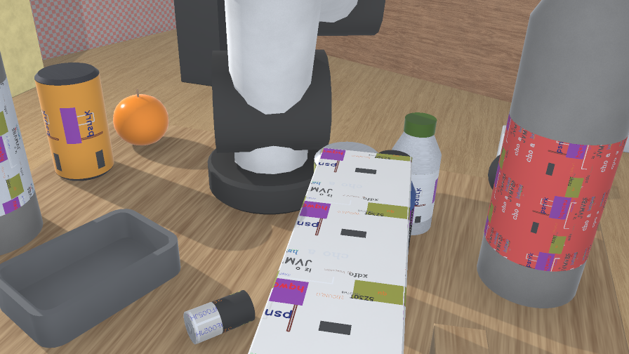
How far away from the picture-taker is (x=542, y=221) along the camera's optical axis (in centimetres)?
44.0

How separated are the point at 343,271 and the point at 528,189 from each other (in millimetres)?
248

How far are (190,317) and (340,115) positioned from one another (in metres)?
2.52

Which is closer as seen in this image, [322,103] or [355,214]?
[355,214]

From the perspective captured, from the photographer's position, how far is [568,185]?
42.1 centimetres

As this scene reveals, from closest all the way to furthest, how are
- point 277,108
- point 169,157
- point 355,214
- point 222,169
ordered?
point 355,214 → point 277,108 → point 222,169 → point 169,157

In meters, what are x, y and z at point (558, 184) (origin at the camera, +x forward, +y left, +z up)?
(0.422, -0.184, -0.006)

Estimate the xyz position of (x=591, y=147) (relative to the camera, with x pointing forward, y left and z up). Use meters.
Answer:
(0.404, -0.200, 0.021)

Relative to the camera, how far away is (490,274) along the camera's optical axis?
49.5 centimetres

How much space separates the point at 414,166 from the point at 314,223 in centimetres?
27.3

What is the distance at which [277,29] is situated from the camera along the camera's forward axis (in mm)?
454

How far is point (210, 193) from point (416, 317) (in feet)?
0.91

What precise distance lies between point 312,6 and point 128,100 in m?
0.34

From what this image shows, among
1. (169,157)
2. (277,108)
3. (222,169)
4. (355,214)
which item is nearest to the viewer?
(355,214)

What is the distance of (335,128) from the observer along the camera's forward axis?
2.75 meters

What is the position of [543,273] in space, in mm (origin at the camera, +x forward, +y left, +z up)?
(462, -188, -80)

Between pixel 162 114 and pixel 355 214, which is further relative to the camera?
pixel 162 114

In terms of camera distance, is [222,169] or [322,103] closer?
[322,103]

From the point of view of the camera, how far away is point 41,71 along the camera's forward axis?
605 millimetres

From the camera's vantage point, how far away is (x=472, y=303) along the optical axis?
48.3 cm

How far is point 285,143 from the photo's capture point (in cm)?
58.1

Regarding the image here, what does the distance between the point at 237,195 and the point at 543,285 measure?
306mm

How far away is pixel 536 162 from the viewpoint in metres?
0.42
